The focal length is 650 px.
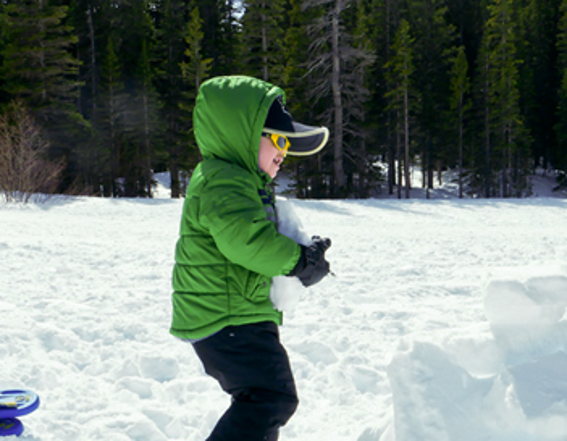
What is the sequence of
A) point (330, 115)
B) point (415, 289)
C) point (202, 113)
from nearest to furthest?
1. point (202, 113)
2. point (415, 289)
3. point (330, 115)

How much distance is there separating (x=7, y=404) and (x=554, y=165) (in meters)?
44.9

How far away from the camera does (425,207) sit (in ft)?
64.1

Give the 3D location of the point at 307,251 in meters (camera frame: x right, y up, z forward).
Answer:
(0.09, -0.11, 2.42)

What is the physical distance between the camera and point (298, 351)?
445cm

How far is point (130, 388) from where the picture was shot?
3791 mm

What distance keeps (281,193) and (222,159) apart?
2873 cm

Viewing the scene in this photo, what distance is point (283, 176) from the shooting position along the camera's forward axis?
35202 mm

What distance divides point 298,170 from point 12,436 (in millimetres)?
27932

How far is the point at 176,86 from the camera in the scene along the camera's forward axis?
119ft

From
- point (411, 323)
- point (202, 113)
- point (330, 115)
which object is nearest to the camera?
point (202, 113)

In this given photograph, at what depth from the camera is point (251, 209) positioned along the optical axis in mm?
2407

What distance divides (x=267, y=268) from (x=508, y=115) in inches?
1350

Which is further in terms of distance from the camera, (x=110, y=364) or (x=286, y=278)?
(x=110, y=364)

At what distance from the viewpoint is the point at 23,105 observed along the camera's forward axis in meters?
28.1

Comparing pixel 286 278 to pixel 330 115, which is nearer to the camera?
pixel 286 278

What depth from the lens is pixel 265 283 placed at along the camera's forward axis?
2539 mm

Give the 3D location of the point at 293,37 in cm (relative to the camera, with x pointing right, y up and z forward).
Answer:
(51, 811, 3004)

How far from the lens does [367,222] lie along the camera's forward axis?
15.7 metres

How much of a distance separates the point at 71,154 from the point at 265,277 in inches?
1163

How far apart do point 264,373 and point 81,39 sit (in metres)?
38.5

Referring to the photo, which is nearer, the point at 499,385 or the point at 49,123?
the point at 499,385

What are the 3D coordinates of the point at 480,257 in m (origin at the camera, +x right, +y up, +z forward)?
(2.87, -0.53, 9.23)
